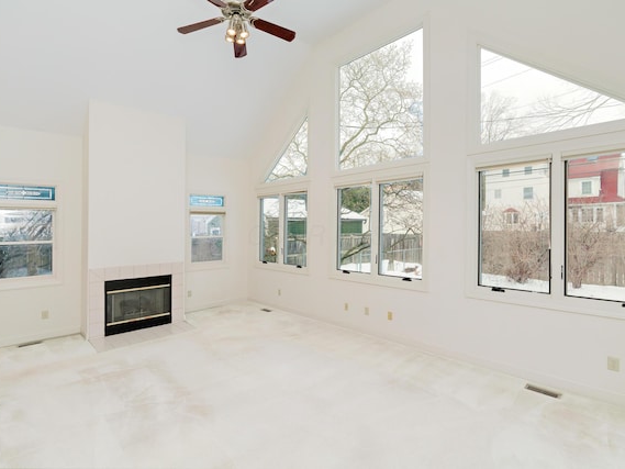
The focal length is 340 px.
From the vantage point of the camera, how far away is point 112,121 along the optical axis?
470 cm

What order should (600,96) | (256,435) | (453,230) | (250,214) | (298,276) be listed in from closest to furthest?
(256,435) → (600,96) → (453,230) → (298,276) → (250,214)

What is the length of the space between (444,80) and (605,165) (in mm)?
1853

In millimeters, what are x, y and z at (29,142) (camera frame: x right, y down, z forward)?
(-3770, -1229, 4547)

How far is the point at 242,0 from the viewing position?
3.29 metres

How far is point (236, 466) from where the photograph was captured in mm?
2209

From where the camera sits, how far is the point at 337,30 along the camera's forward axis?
16.6ft

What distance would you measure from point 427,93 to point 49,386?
16.8 feet

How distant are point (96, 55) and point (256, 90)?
2.28m

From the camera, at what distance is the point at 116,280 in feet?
15.9

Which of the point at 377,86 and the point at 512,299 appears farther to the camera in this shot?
the point at 377,86

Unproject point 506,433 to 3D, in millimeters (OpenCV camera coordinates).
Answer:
(1462, 1493, 2509)

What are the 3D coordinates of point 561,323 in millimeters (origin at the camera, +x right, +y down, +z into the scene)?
(2360, 841, 3152)

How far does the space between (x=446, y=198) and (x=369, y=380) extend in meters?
2.21

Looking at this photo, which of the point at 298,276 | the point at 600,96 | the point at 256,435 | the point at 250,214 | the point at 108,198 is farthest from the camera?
the point at 250,214

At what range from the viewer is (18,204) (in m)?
4.55

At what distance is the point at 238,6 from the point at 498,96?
2785 millimetres

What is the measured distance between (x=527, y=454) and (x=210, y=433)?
226cm

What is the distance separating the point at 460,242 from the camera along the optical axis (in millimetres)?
3812

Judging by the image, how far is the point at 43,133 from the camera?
463cm

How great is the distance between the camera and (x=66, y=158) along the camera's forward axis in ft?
15.9

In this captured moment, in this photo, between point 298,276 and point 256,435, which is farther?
point 298,276
